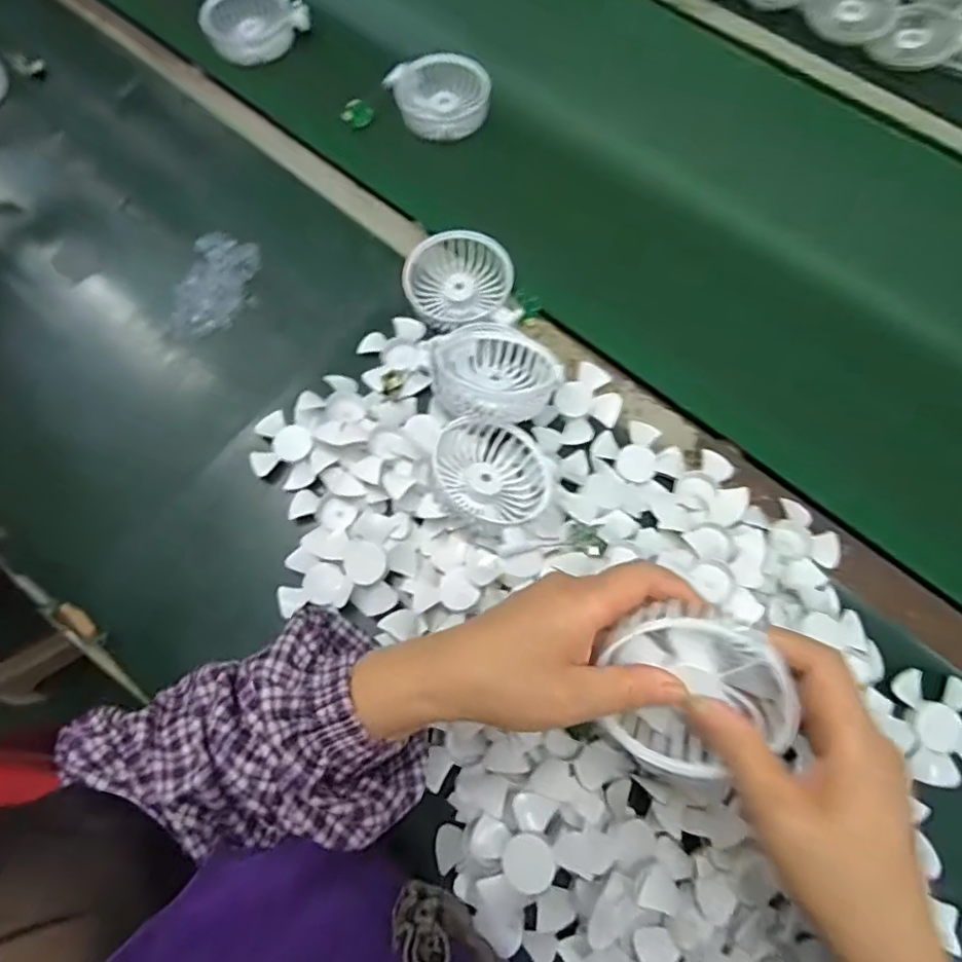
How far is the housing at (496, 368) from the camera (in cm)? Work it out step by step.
Edge pixels: (432, 375), (563, 375)
Real size: about 10.5 cm
Apparent size = 563 - 432 = 131 px
Focal length: about 600 px
Distance from the camera = focal length * real size / apparent size = 600 * 10.5 / 131 = 48.1 cm
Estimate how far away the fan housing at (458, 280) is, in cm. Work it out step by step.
Edge pixels: (401, 280), (514, 280)
Real size: about 9.7 cm
Apparent size = 514 - 401 = 113 px
Distance from the camera = focal length * real size / apparent size = 600 * 9.7 / 113 = 51.5 cm
